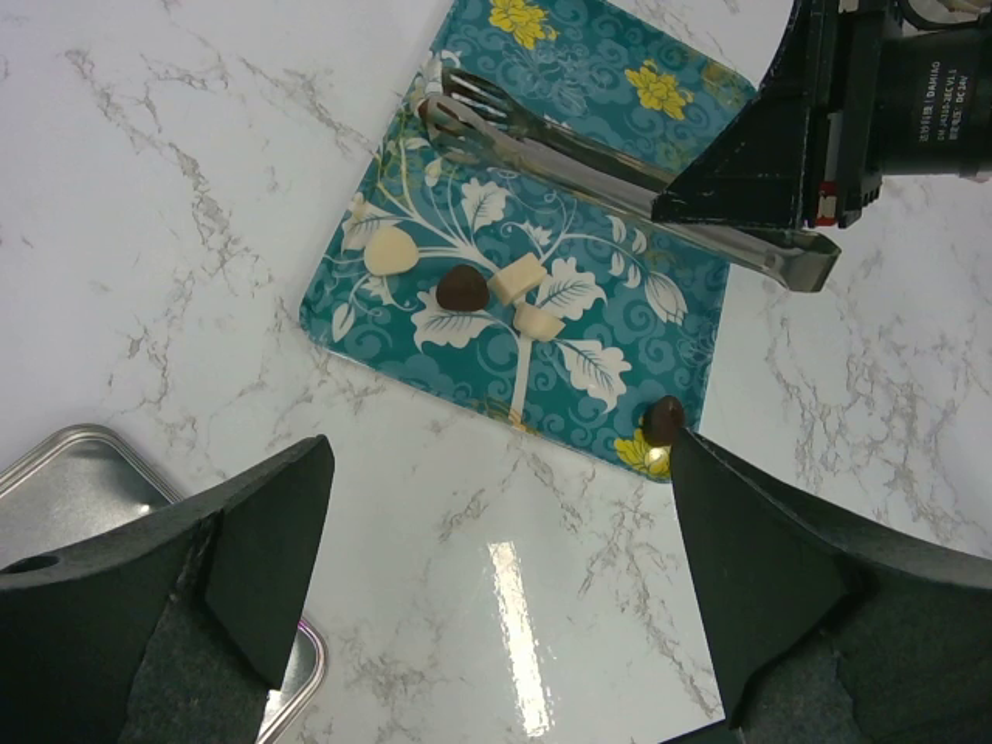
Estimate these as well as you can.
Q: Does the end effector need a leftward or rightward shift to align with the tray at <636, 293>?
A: right
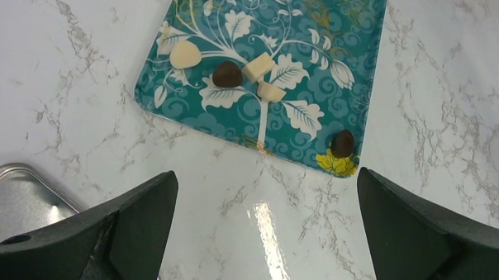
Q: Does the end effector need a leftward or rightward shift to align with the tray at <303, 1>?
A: right
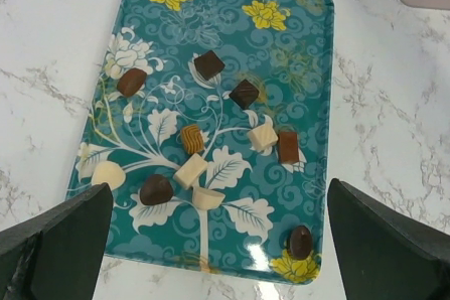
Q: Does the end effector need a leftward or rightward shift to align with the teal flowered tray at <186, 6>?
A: left
